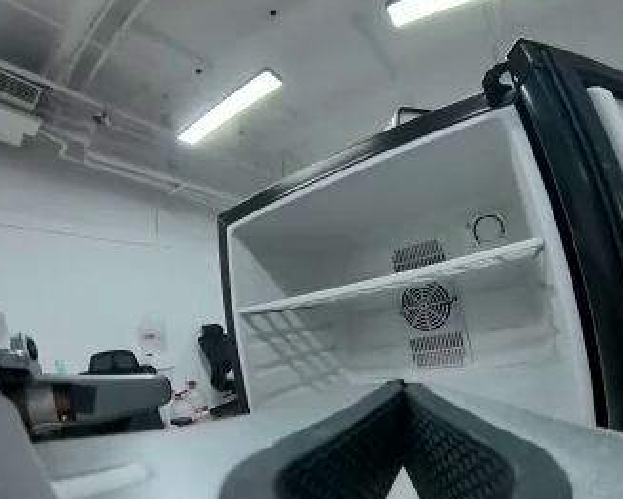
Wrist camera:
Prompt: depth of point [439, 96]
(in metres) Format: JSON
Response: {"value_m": 3.364}

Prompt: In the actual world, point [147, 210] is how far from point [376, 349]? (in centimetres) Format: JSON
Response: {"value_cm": 370.6}

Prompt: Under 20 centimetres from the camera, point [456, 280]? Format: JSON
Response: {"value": false}

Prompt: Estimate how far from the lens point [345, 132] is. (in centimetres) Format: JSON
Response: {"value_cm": 420.0}

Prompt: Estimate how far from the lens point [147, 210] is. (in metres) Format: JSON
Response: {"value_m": 3.463}

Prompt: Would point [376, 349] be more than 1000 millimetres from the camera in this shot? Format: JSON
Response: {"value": false}

